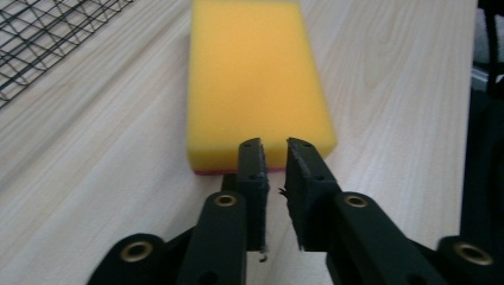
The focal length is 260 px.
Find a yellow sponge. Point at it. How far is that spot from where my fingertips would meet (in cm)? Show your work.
Where the fingertips would meet: pixel (274, 159), depth ≈ 11.4 cm
Yellow sponge: pixel (256, 95), depth ≈ 13.3 cm
Forward = object depth - fingertip depth = 13.3 - 11.4 = 1.9 cm
Right of the fingertips ≈ -0.8 cm
Down from the fingertips ≈ -3.2 cm
Distance = sqrt(forward^2 + right^2 + down^2) = sqrt(1.9^2 + (-0.8)^2 + (-3.2)^2) = 3.8 cm
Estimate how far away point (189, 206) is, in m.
0.132
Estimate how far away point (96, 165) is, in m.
0.136
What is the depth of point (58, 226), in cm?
12.1
